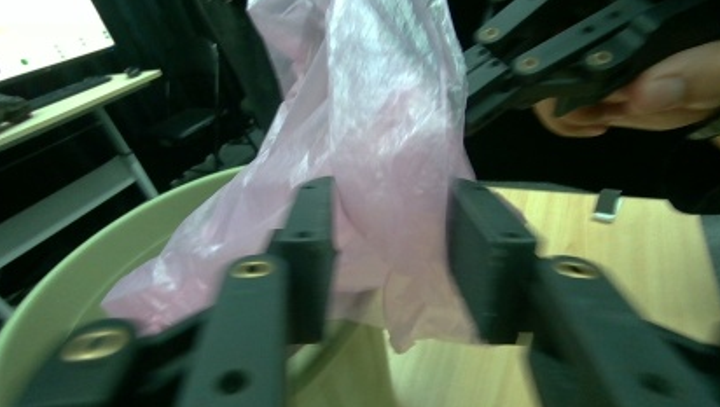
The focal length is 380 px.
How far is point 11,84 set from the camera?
147.9cm

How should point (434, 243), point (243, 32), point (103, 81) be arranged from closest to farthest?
point (434, 243) → point (243, 32) → point (103, 81)

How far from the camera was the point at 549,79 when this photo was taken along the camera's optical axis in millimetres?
152

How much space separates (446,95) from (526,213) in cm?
41.8

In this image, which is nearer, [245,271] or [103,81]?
[245,271]

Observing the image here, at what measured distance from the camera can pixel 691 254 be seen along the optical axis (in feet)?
1.240

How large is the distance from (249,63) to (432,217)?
146.0cm

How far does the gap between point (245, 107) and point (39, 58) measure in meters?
0.819

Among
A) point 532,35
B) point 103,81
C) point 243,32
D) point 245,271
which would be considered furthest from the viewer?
point 103,81

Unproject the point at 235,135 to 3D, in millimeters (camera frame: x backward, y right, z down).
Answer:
(-2009, -665, -363)

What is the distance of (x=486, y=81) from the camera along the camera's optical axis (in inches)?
6.17

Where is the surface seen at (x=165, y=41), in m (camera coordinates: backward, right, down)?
(-1.955, -1.017, -0.849)

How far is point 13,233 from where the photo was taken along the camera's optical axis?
59.50 inches

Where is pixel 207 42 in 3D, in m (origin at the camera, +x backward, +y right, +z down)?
(-1.763, -0.718, -0.755)

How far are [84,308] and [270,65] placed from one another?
51.03 inches

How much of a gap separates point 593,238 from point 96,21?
204.5cm

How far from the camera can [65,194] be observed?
5.442 ft

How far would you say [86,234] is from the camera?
73.90 inches

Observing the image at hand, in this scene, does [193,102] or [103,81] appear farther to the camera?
[193,102]

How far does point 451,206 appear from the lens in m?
0.097

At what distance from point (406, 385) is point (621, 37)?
0.299 meters

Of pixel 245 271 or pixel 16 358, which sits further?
pixel 16 358

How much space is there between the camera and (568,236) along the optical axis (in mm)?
434
